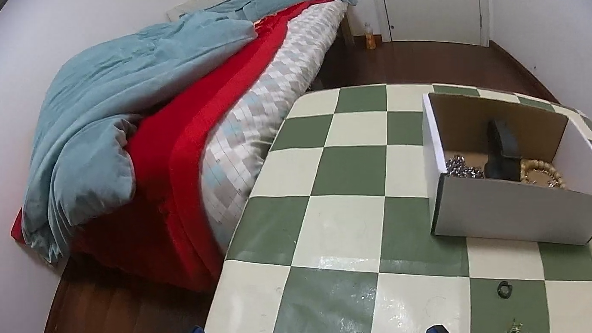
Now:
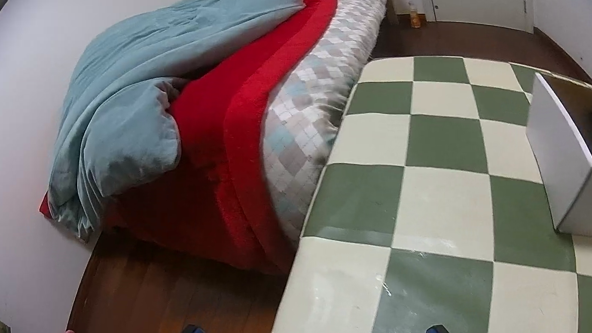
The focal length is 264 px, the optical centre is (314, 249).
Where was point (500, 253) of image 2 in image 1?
[386, 265]
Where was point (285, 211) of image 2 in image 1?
[222, 238]
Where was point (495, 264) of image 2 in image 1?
[380, 275]
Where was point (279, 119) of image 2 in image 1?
[215, 157]
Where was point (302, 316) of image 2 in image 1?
[222, 323]
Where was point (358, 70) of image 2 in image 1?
[292, 104]
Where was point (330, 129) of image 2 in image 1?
[258, 164]
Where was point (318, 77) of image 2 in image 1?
[253, 115]
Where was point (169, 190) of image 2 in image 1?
[128, 220]
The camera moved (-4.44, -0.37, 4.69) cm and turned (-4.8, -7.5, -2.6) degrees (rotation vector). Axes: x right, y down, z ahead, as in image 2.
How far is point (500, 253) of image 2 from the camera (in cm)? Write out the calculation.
In image 1: (386, 265)
Lens distortion: too large to triangulate
Depth by eye ≈ 14.9 cm
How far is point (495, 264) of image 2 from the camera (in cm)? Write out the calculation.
In image 1: (380, 275)
Lens distortion: too large to triangulate
Depth by eye ≈ 14.7 cm
